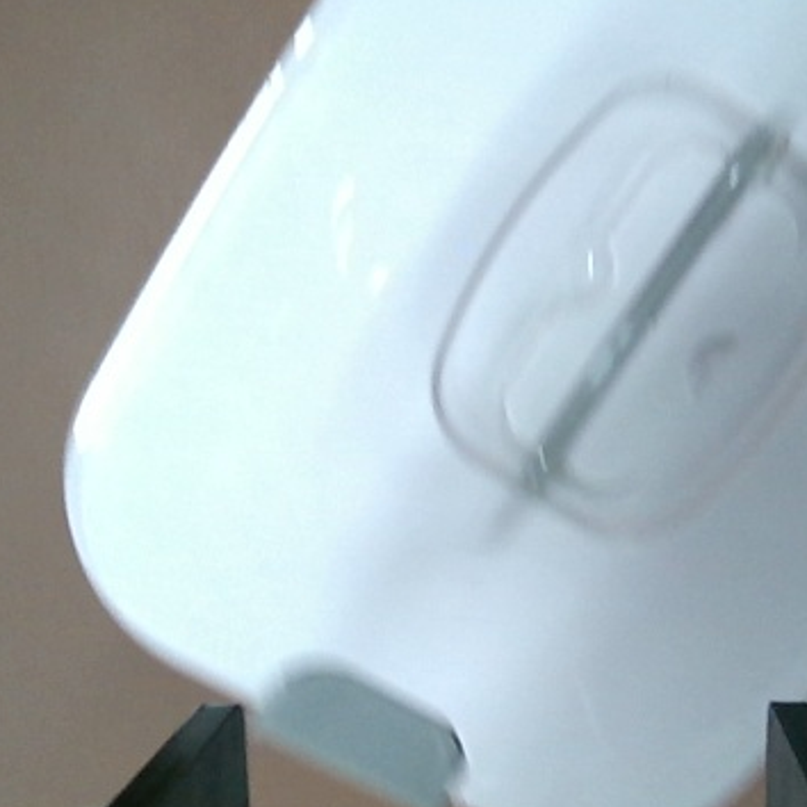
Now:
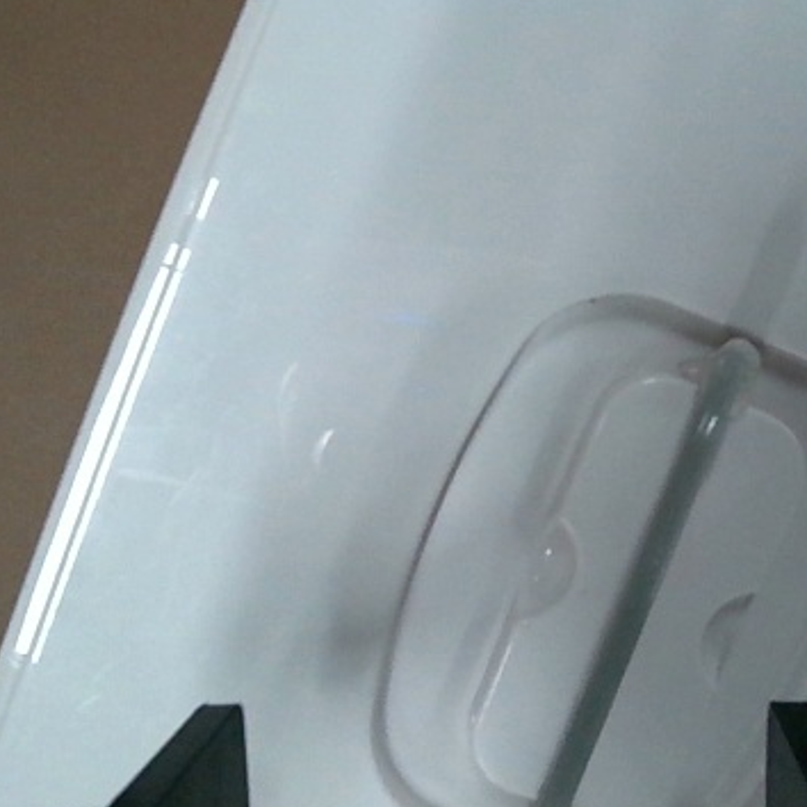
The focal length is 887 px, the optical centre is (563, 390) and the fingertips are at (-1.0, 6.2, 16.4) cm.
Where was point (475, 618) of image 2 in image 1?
[524, 305]
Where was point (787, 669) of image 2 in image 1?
[748, 403]
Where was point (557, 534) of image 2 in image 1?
[601, 253]
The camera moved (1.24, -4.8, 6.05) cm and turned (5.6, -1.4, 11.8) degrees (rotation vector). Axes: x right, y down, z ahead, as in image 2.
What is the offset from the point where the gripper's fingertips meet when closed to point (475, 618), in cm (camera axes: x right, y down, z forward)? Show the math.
In image 1: (524, 305)
Lens distortion: small
With the camera's turn undone = (524, 305) rotated by (-5.6, 1.4, -11.8) degrees = (538, 399)
Shift in y = 399 − 618 = -219 px
Pixels from centre = 399 − 390 = 9 px
Depth = (focal length × move down − pixels from centre × move ahead) / shift = (887 × (-4.8) − 9 × 6.05) / (-219) = (-4257.6 − 54.45) / (-219) = -4312.05 / (-219) = 19.7 cm
Right of the camera = (x − centre x) × depth / focal length = (475 − 563) × 19.7 / 887 = -2.0 cm
Down from the camera = (y − centre y) × depth / focal length = (618 − 390) × 19.7 / 887 = 5.1 cm
From the fingertips = (right, down, depth) − fingertips = (-2.0, 5.1, 19.7) − (-1.0, 6.2, 16.4) = (-1.0, -1.1, 3.3) cm
Would closing now pinch that exact spot? no
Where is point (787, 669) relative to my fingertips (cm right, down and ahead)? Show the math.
In image 1: (748, 403)
Lens distortion: small
With the camera's turn undone = (748, 403) rotated by (-5.6, 1.4, -11.8) degrees = (779, 449)
Shift in y = 449 − 669 = -220 px
Pixels from centre = 449 − 390 = 59 px
Depth = (focal length × move down − pixels from centre × move ahead) / shift = (887 × (-4.8) − 59 × 6.05) / (-220) = (-4257.6 − 356.95) / (-220) = -4614.55 / (-220) = 21.0 cm
Right of the camera = (x − centre x) × depth / focal length = (787 − 563) × 21.0 / 887 = 5.3 cm
Down from the camera = (y − centre y) × depth / focal length = (669 − 390) × 21.0 / 887 = 6.6 cm
From the fingertips = (right, down, depth) − fingertips = (5.3, 6.6, 21.0) − (-1.0, 6.2, 16.4) = (6.3, 0.4, 4.6) cm
Would closing now pinch that exact spot? no
